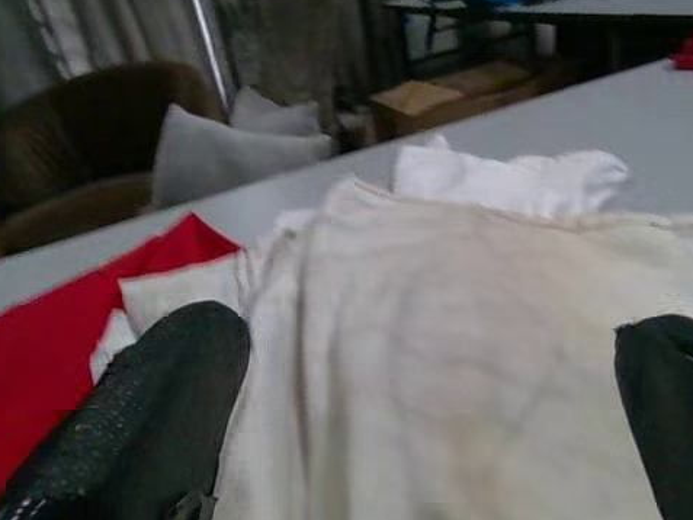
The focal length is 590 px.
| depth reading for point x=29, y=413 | 27.6 cm |
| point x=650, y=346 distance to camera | 8.5 cm |
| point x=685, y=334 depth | 8.1 cm |
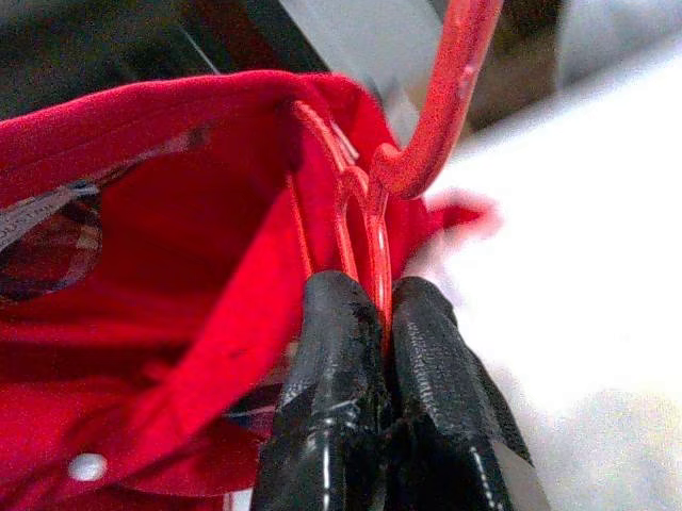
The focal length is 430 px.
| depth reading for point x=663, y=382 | 17.0 cm |
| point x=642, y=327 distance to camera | 18.7 cm |
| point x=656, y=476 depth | 15.2 cm |
